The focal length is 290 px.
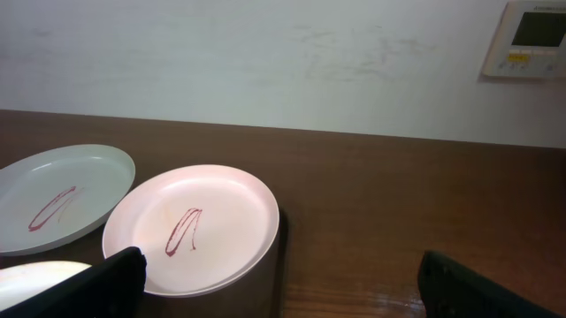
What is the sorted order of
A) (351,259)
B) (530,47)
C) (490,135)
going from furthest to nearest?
(490,135), (530,47), (351,259)

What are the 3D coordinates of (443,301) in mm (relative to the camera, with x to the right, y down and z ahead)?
(47, 41, 81)

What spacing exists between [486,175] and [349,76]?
301 millimetres

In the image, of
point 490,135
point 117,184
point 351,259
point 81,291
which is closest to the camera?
point 81,291

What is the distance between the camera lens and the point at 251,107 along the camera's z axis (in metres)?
0.619

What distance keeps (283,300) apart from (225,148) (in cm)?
32.7

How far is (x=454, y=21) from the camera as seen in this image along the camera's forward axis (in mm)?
504

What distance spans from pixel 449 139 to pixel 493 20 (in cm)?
23.1

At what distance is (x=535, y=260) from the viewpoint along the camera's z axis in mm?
327

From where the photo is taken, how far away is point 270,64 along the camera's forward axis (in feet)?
1.876

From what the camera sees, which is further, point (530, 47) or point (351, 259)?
point (530, 47)

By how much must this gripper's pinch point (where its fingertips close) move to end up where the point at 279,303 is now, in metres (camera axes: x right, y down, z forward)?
(0.000, 0.100, 0.169)

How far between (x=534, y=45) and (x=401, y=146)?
279 mm

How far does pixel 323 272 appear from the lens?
0.299 metres

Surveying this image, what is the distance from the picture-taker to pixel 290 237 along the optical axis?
342 mm

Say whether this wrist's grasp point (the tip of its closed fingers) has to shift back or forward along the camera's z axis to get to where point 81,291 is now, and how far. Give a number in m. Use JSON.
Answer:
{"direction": "back", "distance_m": 0.028}

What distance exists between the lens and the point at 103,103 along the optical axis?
25.23 inches

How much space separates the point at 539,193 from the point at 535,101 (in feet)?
0.716

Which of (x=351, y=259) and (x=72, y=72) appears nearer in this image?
(x=351, y=259)

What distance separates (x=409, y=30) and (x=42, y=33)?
2.371 ft

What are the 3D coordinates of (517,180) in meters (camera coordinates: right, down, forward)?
(0.400, 0.038, 0.479)

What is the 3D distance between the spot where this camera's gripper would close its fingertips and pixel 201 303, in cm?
20.7

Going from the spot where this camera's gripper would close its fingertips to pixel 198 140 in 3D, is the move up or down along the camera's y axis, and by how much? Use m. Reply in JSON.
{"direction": "up", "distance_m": 0.068}

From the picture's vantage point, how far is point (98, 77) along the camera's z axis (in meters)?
0.612

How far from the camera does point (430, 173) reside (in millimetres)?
488

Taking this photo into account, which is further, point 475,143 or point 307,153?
point 475,143

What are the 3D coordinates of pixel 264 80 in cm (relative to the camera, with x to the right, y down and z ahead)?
(-3.2, -15.8, 58.9)
